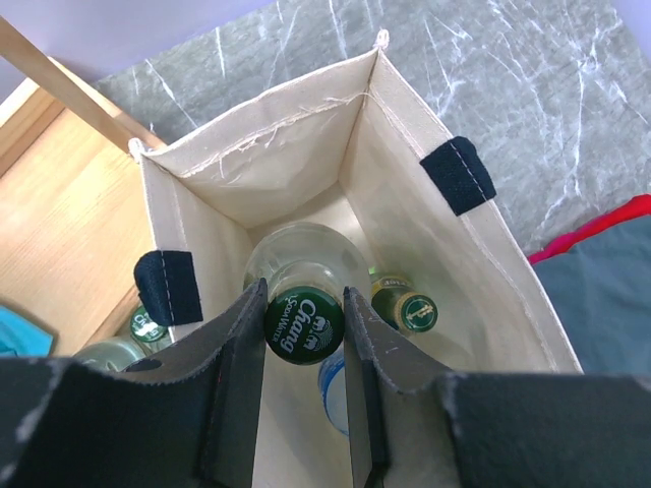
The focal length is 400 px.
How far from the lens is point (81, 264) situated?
1.406 ft

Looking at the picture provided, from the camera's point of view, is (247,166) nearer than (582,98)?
Yes

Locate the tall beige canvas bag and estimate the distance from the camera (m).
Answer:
[306, 153], 0.270 m

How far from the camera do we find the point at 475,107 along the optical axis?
48.6cm

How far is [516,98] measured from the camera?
49.1 centimetres

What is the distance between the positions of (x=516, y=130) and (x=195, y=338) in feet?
1.648

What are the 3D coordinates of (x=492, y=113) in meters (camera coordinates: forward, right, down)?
(0.486, 0.207, -0.164)

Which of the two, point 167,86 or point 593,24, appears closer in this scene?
point 167,86

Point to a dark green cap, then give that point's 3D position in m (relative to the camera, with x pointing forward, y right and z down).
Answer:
(303, 327), at (0.100, -0.005, 0.020)

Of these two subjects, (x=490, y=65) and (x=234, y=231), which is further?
(x=490, y=65)

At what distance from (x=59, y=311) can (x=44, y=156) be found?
0.174 m

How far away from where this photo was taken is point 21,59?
232 mm

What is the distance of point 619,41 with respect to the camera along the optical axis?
1.675 feet

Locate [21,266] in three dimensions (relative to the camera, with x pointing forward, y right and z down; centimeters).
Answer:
(42.4, -32.6, 2.2)

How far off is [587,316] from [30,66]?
1.677ft

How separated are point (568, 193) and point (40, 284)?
614 mm

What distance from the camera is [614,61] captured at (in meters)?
0.506

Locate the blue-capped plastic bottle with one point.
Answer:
[331,381]

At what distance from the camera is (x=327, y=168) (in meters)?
0.346

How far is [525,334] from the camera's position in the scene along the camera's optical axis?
0.233 meters
